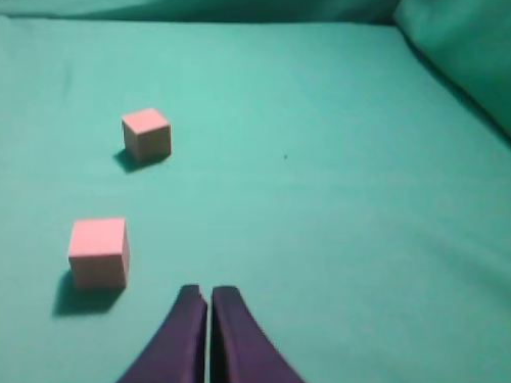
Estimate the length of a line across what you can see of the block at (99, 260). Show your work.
Actual span ≈ 4.0 cm
Opposite edges: (99, 219), (99, 288)
Span in the image = 288 - 219 = 69 px
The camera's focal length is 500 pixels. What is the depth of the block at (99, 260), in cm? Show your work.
Depth = focal length × actual span / span in the image = 500 × 4.0 / 69 = 29.0 cm
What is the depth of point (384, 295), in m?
0.286
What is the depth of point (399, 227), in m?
0.331
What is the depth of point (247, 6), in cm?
67.2
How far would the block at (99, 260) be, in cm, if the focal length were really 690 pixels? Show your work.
Depth = focal length × actual span / span in the image = 690 × 4.0 / 69 = 40.0 cm
